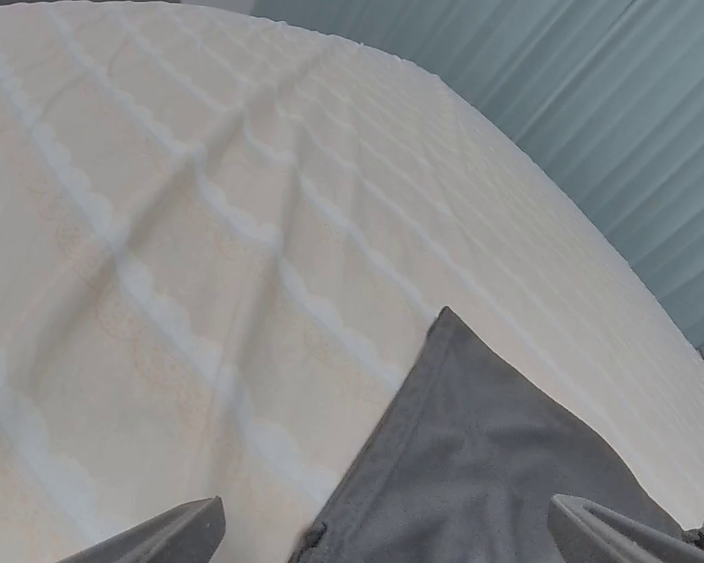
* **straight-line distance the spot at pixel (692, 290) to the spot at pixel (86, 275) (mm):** 1867
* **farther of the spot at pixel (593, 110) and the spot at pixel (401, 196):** spot at pixel (593, 110)
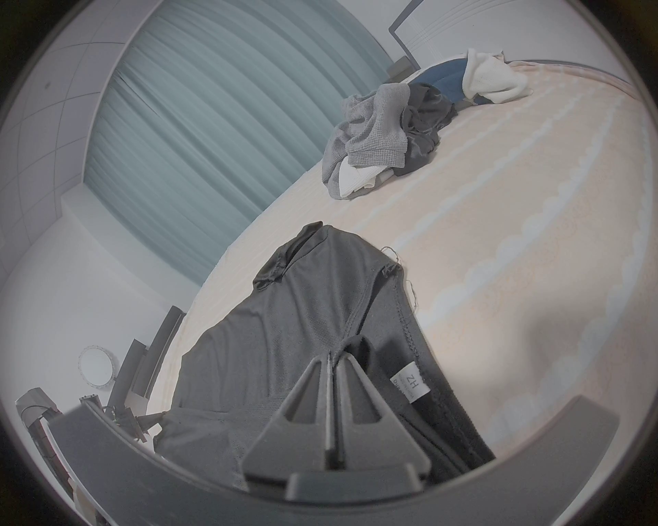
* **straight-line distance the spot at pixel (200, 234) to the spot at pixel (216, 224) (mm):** 274
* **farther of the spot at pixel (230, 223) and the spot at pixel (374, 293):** spot at pixel (230, 223)
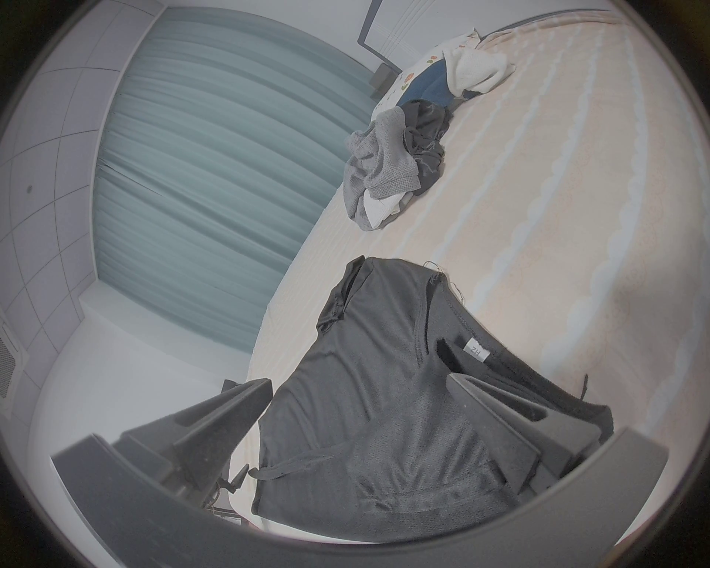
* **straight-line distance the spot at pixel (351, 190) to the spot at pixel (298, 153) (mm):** 1232
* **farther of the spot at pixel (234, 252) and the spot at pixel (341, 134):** spot at pixel (234, 252)
